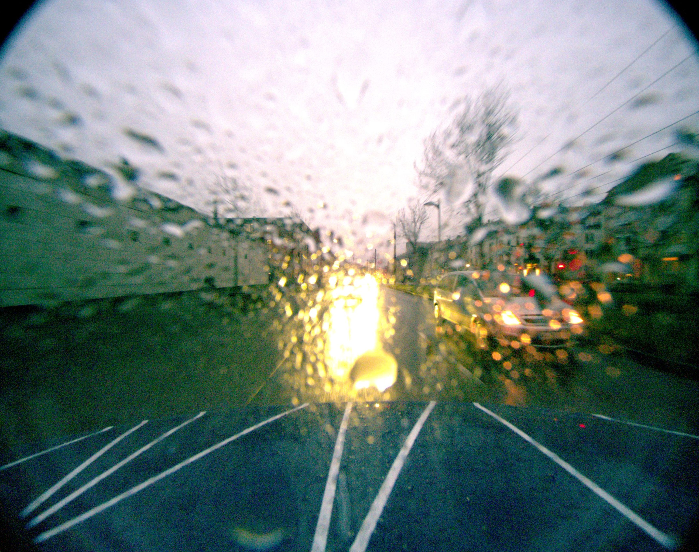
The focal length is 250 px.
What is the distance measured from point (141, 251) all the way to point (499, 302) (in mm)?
17757

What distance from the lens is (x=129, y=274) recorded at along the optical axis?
1332 centimetres

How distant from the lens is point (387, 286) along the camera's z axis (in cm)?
3314

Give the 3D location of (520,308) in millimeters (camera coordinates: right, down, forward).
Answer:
(3541, 614, 5117)

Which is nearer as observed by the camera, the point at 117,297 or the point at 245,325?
the point at 245,325

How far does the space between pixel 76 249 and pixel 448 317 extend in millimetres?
15460

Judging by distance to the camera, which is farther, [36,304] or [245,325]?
[36,304]

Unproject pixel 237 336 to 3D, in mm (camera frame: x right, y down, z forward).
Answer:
(-3078, 1573, 6646)

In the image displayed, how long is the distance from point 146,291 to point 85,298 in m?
3.29

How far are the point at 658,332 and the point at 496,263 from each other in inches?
2517

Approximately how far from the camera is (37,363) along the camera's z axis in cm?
445

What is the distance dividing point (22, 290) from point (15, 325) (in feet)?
9.68

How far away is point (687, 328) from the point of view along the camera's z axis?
6.15 m

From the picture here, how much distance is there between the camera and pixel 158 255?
602 inches

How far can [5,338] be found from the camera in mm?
5953

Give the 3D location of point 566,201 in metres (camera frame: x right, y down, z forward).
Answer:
(18.17, -6.50, 20.70)

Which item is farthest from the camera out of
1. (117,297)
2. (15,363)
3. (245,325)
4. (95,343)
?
(117,297)

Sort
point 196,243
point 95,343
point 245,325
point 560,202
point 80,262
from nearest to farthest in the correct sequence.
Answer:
point 95,343 < point 245,325 < point 80,262 < point 196,243 < point 560,202

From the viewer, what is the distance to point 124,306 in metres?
11.6

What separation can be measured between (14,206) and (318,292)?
18.9 meters

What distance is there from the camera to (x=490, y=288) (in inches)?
260

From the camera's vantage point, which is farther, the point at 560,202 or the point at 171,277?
the point at 560,202

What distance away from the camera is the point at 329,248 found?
5457cm
